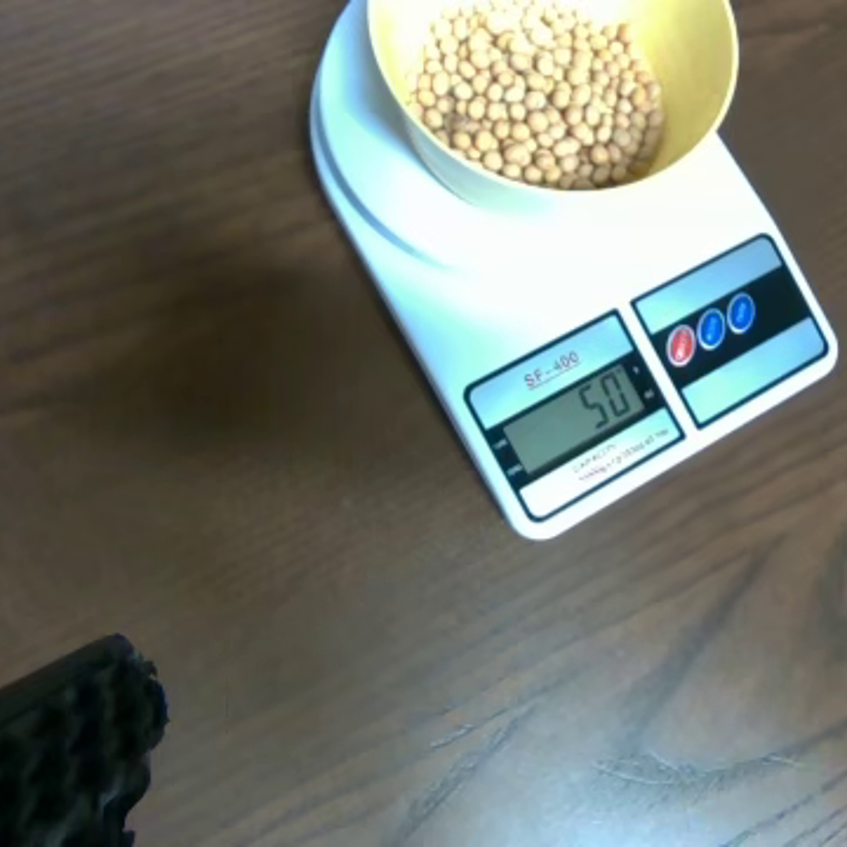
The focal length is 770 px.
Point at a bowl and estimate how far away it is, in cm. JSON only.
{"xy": [709, 95], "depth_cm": 25.5}
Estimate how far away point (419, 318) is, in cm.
27.5
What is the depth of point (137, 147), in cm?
29.7
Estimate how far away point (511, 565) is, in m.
0.284
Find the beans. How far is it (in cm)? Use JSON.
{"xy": [537, 88], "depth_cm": 26.8}
